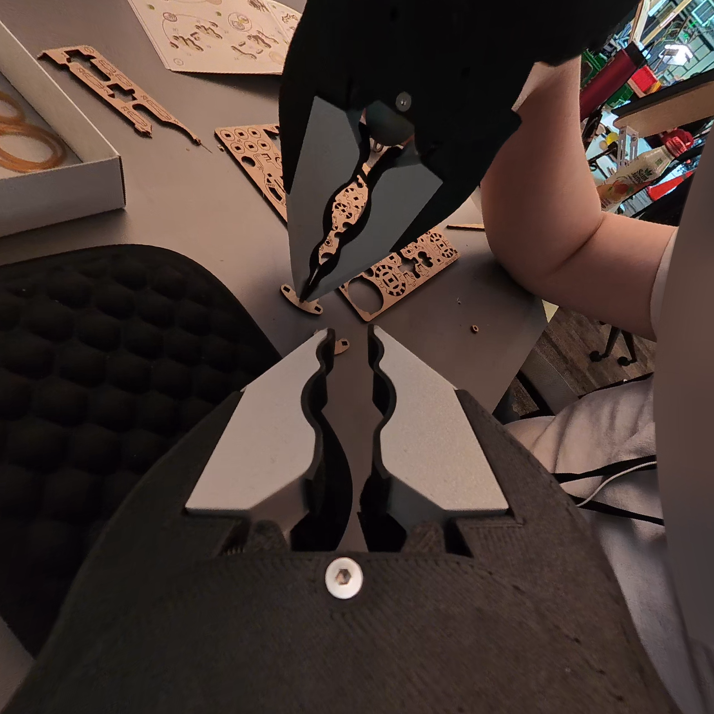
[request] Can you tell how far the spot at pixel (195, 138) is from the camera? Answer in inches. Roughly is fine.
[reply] 9 inches.
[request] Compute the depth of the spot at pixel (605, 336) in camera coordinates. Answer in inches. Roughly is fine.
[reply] 88 inches.
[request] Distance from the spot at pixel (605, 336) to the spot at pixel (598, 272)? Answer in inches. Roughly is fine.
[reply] 96 inches.
